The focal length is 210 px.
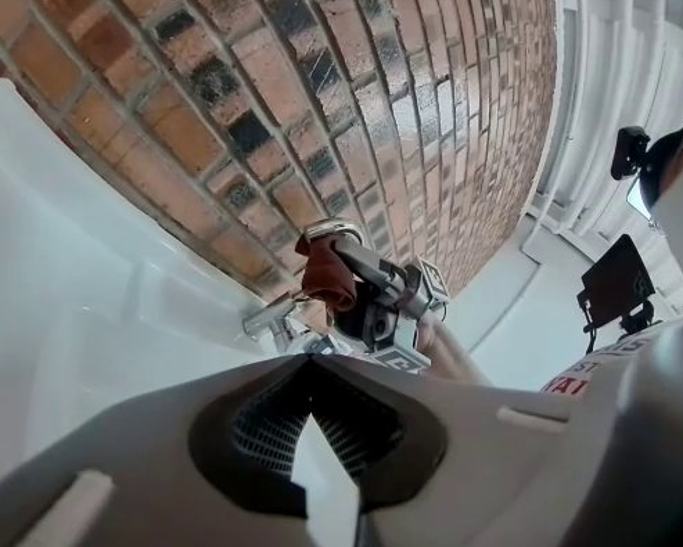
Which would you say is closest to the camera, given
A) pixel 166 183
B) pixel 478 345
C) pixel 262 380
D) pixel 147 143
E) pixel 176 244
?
pixel 262 380

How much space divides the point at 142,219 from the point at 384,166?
0.392m

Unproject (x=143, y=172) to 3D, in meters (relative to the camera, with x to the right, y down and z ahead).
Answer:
(-0.221, -0.114, 0.157)

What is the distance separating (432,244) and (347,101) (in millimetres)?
562

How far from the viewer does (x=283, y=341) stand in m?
0.329

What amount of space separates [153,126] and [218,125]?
7.4 centimetres

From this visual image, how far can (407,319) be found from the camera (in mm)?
253

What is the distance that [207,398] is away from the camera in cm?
5.9

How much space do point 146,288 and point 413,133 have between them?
1.613 ft

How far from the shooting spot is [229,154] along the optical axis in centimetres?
20.5

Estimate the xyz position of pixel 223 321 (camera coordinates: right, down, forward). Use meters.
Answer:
(-0.187, 0.082, 0.301)

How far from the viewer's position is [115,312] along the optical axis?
143mm

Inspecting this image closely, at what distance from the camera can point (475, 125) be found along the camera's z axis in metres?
0.425

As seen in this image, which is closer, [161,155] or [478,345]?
[161,155]

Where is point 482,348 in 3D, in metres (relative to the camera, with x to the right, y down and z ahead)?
(1.047, 0.552, 1.405)

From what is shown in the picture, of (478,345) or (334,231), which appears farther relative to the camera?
(478,345)

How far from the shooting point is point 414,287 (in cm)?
25.9

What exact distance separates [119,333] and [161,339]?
0.171ft

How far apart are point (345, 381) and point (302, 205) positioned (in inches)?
11.31

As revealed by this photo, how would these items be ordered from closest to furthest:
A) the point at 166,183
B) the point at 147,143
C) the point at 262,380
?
1. the point at 262,380
2. the point at 147,143
3. the point at 166,183

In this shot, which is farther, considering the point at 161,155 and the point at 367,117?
the point at 367,117

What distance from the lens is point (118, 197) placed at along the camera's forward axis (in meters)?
0.151

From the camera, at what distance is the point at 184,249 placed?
241 millimetres
